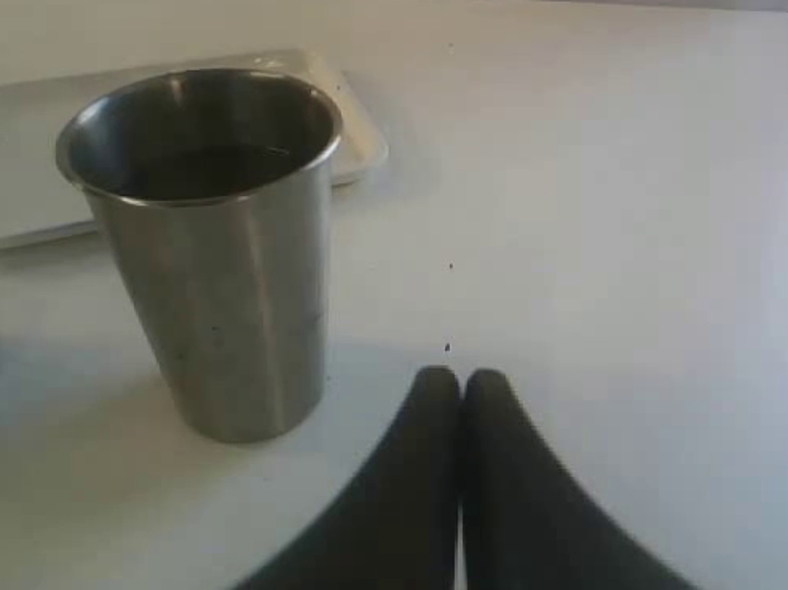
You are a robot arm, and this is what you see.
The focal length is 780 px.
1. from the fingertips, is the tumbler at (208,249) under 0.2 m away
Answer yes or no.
yes
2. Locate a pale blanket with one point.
pale blanket not visible
